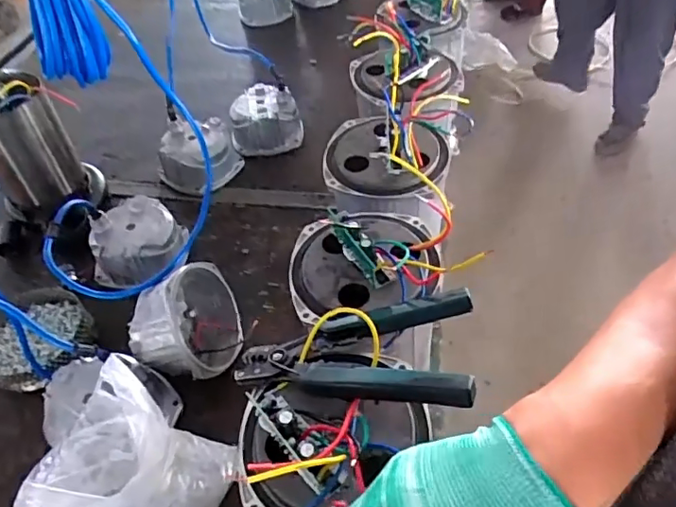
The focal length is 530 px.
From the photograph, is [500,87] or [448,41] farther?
[500,87]

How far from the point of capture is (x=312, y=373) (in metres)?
0.377

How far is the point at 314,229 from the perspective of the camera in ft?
1.688

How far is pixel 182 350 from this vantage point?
23.40 inches

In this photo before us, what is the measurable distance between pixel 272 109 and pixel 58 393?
58.4cm

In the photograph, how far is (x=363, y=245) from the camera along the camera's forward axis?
17.58 inches

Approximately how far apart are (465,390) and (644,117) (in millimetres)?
2218

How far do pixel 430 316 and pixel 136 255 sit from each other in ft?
1.611

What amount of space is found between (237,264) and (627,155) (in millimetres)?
1881

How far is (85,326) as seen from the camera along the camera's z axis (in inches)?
28.75

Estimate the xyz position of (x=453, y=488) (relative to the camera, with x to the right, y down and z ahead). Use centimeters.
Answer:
(5.4, 10.9, 24.5)

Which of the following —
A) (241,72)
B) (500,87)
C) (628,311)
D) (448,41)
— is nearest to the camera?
(628,311)

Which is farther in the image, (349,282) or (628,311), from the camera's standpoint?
(349,282)

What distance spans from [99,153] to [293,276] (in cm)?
74.4

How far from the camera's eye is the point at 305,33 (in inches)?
54.24

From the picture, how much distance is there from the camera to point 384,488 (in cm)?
26.5

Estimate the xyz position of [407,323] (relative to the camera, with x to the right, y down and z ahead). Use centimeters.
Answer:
(5.3, 5.4, 41.0)

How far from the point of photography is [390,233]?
19.67 inches

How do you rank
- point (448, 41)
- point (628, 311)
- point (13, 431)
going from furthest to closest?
point (448, 41) → point (13, 431) → point (628, 311)

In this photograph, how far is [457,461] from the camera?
0.258m

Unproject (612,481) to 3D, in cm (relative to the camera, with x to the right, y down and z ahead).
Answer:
(12.4, 10.3, 23.7)

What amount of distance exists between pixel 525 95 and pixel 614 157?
0.505m

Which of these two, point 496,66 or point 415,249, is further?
point 496,66
